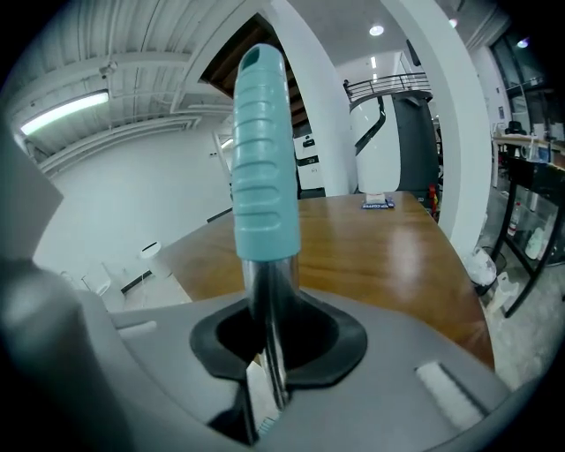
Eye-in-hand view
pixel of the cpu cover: Not visible
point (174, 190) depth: 7.2 ft
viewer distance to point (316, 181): 5.5 ft
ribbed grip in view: Yes
